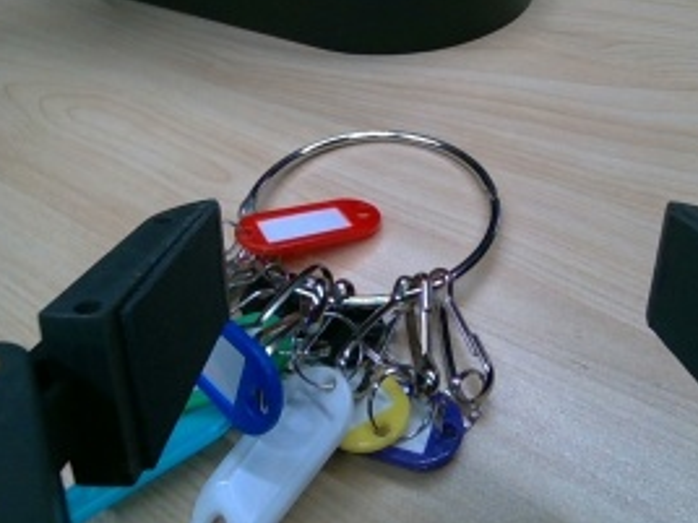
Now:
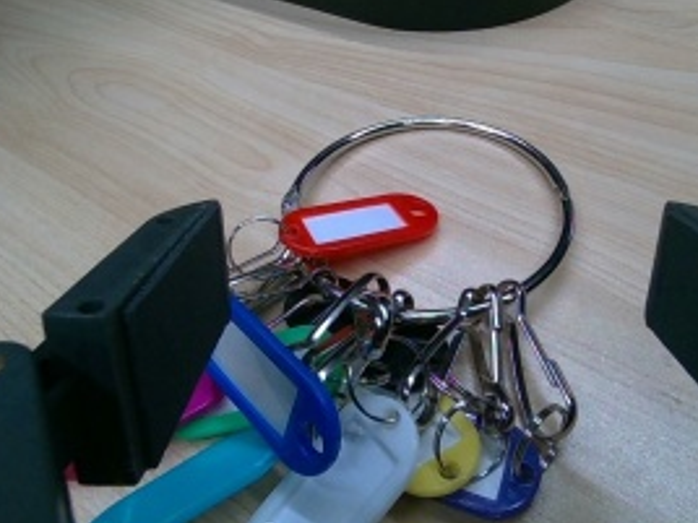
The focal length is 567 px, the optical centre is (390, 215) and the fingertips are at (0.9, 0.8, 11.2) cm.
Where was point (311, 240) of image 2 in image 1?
[264, 240]
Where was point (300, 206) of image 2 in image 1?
[256, 212]
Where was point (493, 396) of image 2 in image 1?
[423, 368]
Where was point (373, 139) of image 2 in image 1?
[324, 151]
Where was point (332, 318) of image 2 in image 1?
[278, 304]
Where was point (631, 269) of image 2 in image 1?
[550, 258]
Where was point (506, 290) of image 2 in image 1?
[437, 277]
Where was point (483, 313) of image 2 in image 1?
[416, 297]
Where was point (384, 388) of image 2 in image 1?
[324, 361]
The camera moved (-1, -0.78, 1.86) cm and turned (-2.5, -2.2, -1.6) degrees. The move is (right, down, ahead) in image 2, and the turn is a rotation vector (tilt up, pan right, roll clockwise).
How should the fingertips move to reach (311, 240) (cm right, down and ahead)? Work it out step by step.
Same point in image 1: (264, 240)
Lens distortion: small
Without the rotation = (264, 240) rotated by (2.5, 2.2, 1.6) degrees = (286, 212)
Shift in y = 212 - 240 = -28 px
Pixels from centre = 212 - 215 = -3 px
Depth = (focal length × move down - pixels from centre × move ahead) / shift = (567 × (-0.78) - (-3) × 1.86) / (-28) = (-442.26 - (-5.58)) / (-28) = -436.68 / (-28) = 15.6 cm
Right of the camera = (x - centre x) × depth / focal length = (311 - 390) × 15.6 / 567 = -2.2 cm
Down from the camera = (y - centre y) × depth / focal length = (240 - 215) × 15.6 / 567 = 0.7 cm
From the fingertips = (right, down, depth) - fingertips = (-2.2, 0.7, 15.6) - (0.9, 0.8, 11.2) = (-3.1, -0.1, 4.4) cm
Would closing now pinch that exact spot? no
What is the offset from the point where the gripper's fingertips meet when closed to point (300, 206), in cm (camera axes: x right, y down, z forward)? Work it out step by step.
Same point in image 1: (256, 212)
Lens distortion: small
Without the rotation = (256, 212) rotated by (2.5, 2.2, 1.6) degrees = (279, 184)
Shift in y = 184 - 206 = -22 px
Pixels from centre = 184 - 215 = -31 px
Depth = (focal length × move down - pixels from centre × move ahead) / shift = (567 × (-0.78) - (-31) × 1.86) / (-22) = (-442.26 - (-57.66)) / (-22) = -384.6 / (-22) = 17.5 cm
Right of the camera = (x - centre x) × depth / focal length = (300 - 390) × 17.5 / 567 = -2.8 cm
Down from the camera = (y - centre y) × depth / focal length = (206 - 215) × 17.5 / 567 = -0.3 cm
From the fingertips = (right, down, depth) - fingertips = (-2.8, -0.3, 17.5) - (0.9, 0.8, 11.2) = (-3.7, -1.1, 6.3) cm
Would closing now pinch that exact spot? no
